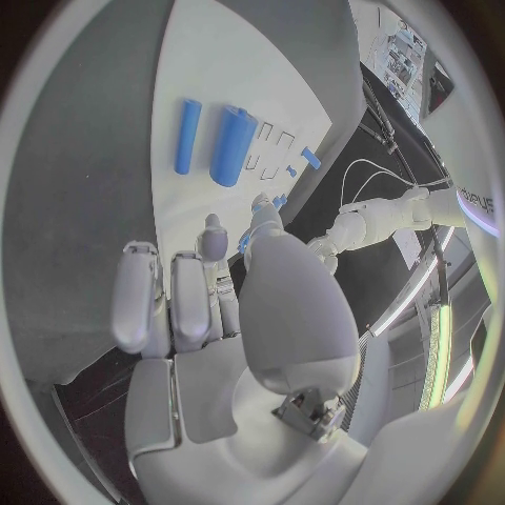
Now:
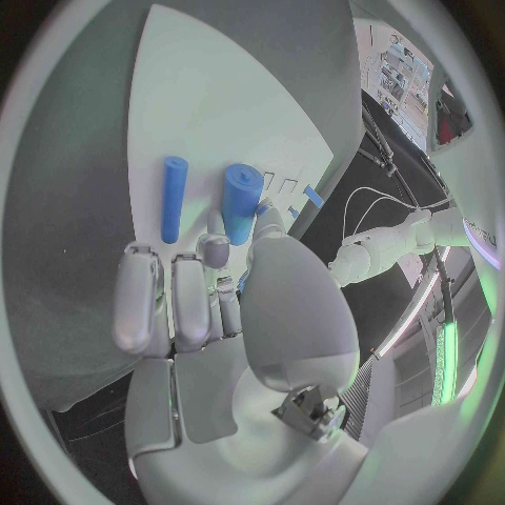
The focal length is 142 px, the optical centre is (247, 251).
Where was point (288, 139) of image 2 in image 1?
[286, 97]
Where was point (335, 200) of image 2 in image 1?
[334, 171]
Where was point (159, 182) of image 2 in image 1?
[177, 119]
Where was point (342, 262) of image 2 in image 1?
[339, 227]
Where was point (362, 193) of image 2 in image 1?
[361, 164]
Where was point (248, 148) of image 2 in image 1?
[250, 101]
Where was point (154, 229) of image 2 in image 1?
[168, 162]
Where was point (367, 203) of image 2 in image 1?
[366, 175]
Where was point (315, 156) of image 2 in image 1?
[312, 118]
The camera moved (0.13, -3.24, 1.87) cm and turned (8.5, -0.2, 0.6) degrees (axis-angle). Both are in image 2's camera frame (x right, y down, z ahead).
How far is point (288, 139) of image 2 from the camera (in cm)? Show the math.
In image 1: (286, 97)
Lens distortion: too large to triangulate
Depth ≈ 13.6 cm
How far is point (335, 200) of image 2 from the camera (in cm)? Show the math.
In image 1: (334, 171)
Lens distortion: too large to triangulate
Depth ≈ 66.4 cm
